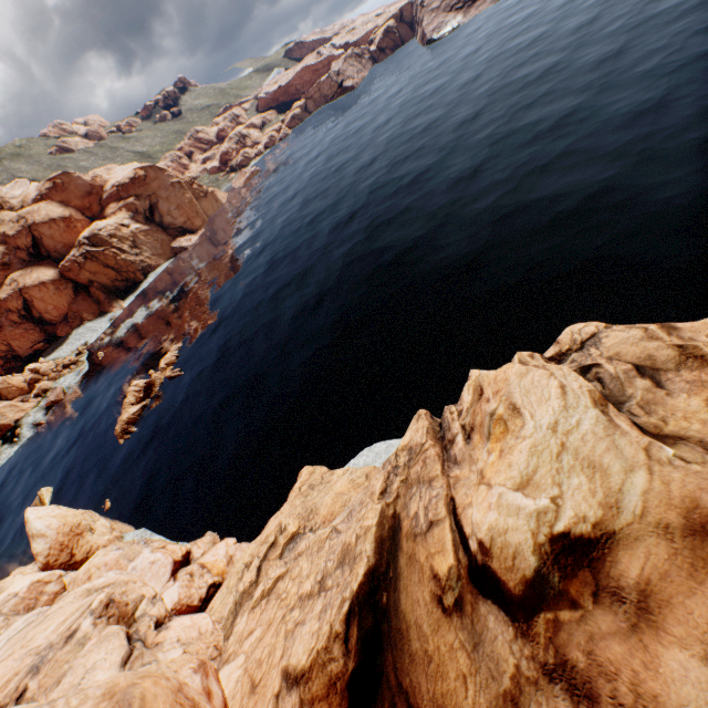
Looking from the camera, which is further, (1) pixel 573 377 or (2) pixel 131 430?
(2) pixel 131 430

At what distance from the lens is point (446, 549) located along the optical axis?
30.5ft

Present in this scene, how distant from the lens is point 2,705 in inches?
525

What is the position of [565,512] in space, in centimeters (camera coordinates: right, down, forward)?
(460, 345, 768)

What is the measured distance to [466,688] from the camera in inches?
306

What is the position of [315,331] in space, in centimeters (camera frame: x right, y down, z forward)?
(-464, -276, 4306)

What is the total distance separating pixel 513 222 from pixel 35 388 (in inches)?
3565

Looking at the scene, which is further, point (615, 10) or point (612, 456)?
point (615, 10)

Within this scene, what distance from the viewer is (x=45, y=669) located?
1395 cm

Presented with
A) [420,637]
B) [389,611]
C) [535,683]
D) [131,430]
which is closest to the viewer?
[535,683]

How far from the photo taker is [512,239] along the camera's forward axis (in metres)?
36.7

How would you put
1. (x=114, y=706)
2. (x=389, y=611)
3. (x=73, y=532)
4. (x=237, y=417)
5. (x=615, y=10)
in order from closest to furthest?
(x=114, y=706) → (x=389, y=611) → (x=73, y=532) → (x=237, y=417) → (x=615, y=10)

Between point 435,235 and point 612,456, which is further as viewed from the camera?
point 435,235

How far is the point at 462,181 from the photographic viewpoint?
48.8 meters

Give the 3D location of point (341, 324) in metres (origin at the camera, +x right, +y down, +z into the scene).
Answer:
(-1.49, -3.43, 41.47)

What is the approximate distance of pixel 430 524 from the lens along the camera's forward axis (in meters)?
10.1

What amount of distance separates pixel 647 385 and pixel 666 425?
233 cm

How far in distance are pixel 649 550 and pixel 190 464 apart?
40508 mm

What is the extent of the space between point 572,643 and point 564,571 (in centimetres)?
125

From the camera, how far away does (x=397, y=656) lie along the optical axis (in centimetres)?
958

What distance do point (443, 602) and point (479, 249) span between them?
35.9m

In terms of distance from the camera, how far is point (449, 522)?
31.8ft

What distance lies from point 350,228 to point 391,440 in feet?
128
